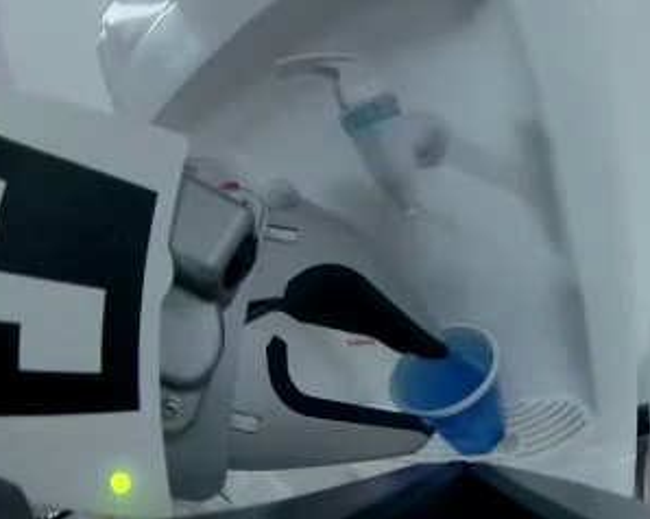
Estimate the camera's range to pixel (371, 27). [centimetres] Answer: The distance between the lens and pixel (371, 27) is 15.0 cm.
What's the camera's distance to pixel (574, 273) (centimetres)? Answer: The camera is separated from pixel (574, 273) by 12.9 cm.
which is deeper pixel (232, 402) or pixel (378, 454) Answer: Between pixel (232, 402) and pixel (378, 454), the greater distance from the camera belongs to pixel (378, 454).
What's the z-distance of pixel (210, 421) from the camera (centimetres)? Answer: The image puts pixel (210, 421) at a depth of 9.7 cm.
I'm trying to figure out if pixel (247, 179) or pixel (494, 5) is closer to the camera. Which? Answer: Between pixel (494, 5) and pixel (247, 179), the nearer to the camera turns out to be pixel (494, 5).
